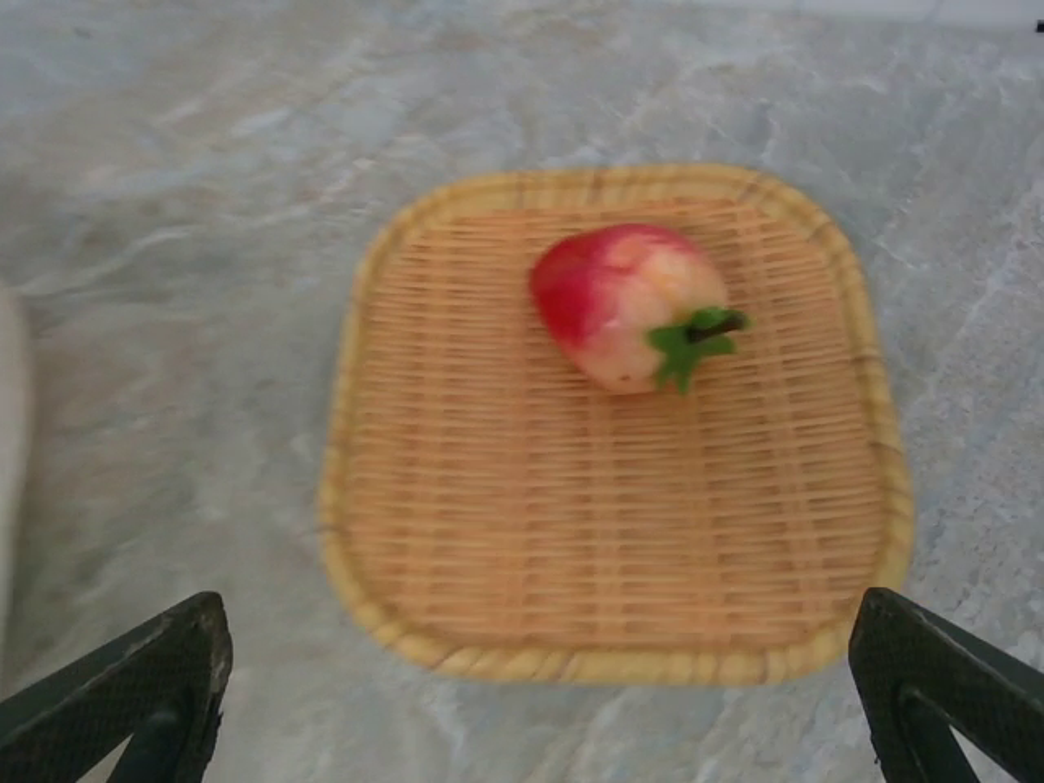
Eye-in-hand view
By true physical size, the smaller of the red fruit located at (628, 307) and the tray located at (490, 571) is the red fruit.
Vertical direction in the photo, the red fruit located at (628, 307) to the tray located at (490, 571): down.
